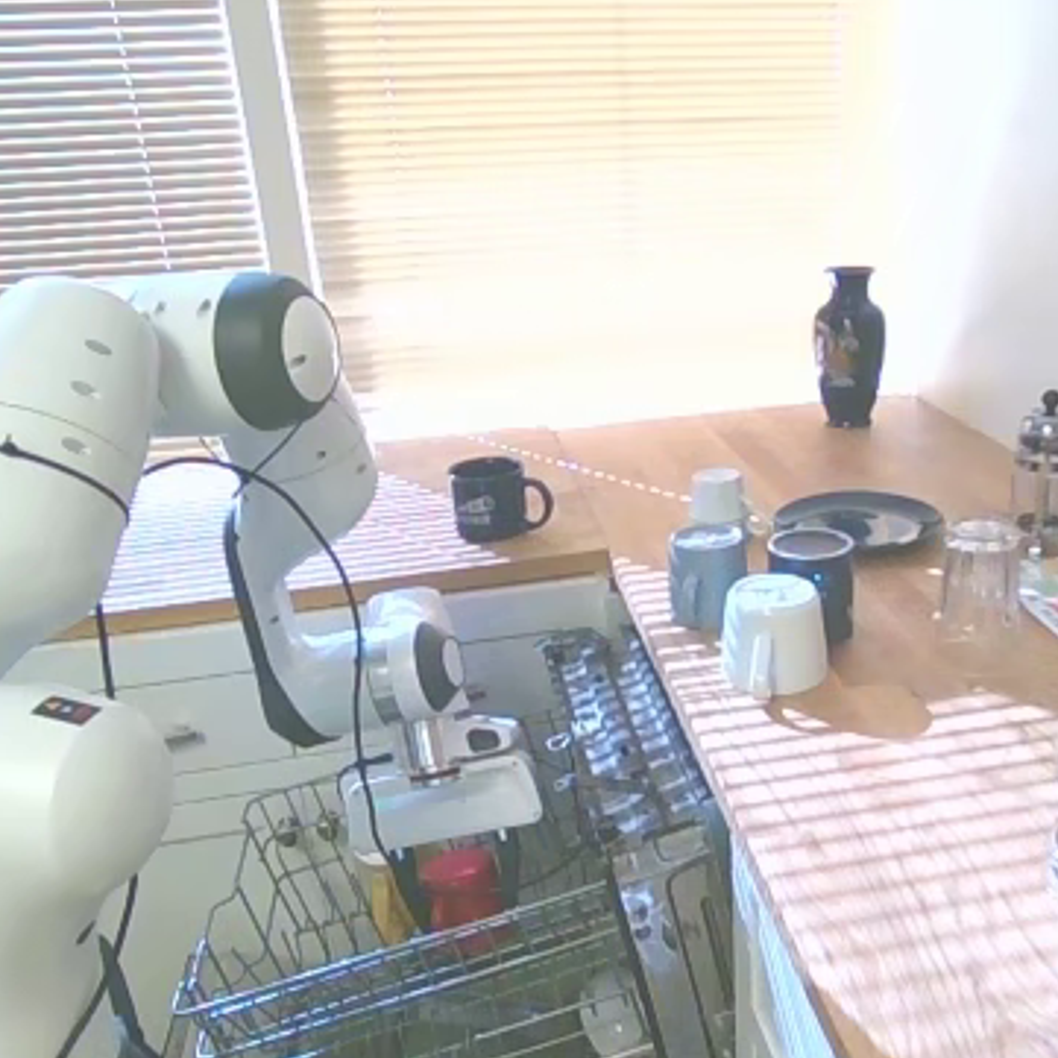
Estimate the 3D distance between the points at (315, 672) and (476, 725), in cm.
17.7
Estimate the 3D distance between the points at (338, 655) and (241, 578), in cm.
12.5
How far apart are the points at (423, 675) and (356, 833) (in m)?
0.226
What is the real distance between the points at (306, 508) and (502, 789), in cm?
38.5
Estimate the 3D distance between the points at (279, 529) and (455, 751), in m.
0.322
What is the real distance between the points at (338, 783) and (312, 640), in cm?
18.8
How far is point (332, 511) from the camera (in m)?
0.903
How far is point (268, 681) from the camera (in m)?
1.022
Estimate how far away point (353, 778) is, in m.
1.162
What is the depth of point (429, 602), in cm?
114.9
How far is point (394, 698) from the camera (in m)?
1.041
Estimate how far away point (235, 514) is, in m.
0.939
